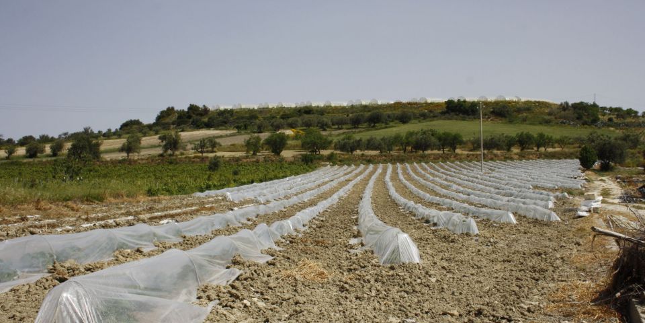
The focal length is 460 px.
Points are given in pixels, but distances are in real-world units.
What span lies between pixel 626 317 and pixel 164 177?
34.3 meters

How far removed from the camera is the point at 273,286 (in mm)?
7180

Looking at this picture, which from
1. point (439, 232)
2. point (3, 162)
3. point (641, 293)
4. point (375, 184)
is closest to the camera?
point (641, 293)

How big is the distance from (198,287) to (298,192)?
18.6m

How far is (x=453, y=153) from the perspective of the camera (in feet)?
200

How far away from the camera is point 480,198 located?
767 inches

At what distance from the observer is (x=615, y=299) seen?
6191 mm

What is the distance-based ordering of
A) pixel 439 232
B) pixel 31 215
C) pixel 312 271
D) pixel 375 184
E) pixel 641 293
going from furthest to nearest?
1. pixel 375 184
2. pixel 31 215
3. pixel 439 232
4. pixel 312 271
5. pixel 641 293

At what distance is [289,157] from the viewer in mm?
58312

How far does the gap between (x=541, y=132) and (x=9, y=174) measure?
64318 millimetres

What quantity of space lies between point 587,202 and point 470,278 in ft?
35.5

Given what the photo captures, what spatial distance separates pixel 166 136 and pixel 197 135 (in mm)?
17866

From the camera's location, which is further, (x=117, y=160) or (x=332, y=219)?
(x=117, y=160)

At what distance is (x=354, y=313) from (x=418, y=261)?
2943 mm

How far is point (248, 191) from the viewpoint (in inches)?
963

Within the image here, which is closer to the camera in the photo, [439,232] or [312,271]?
[312,271]

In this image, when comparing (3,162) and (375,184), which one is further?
(3,162)

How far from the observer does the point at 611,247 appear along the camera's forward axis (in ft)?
29.2

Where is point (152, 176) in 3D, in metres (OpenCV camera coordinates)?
(-13.40, 1.19, 36.50)

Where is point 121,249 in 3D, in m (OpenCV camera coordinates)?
(-4.02, 1.76, 9.27)

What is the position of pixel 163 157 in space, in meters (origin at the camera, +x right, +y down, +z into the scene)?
(-19.36, -0.53, 56.53)

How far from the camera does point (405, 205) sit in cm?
1888

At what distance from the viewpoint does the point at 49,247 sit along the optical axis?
8.16 m
